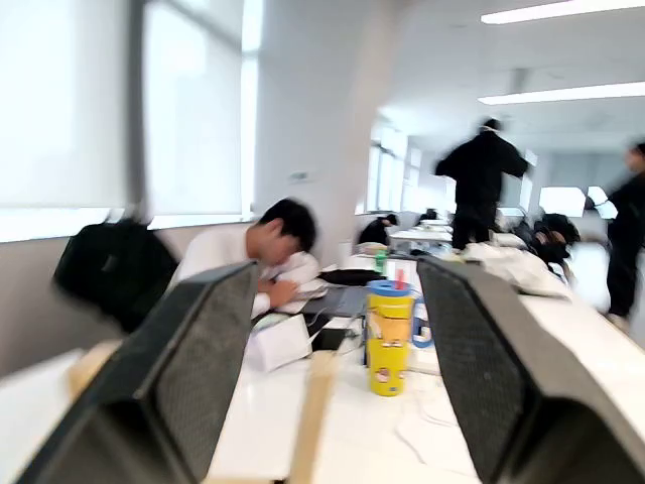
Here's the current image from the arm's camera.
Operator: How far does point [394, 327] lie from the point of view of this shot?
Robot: 0.556 meters.
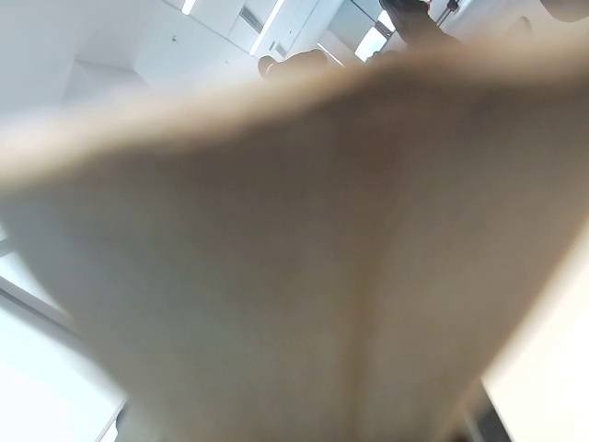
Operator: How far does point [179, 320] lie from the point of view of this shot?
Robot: 0.090 meters.
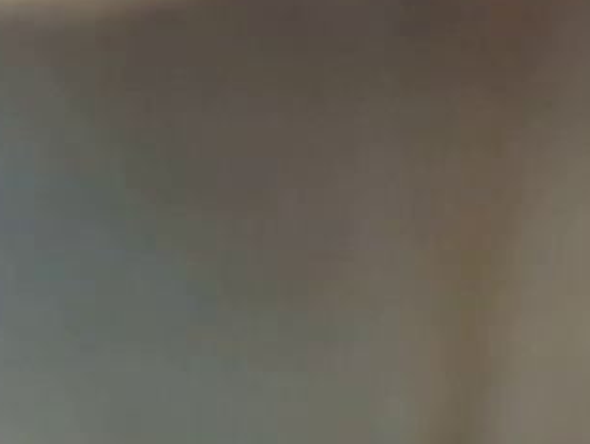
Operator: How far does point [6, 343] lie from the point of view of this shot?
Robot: 0.113 meters.
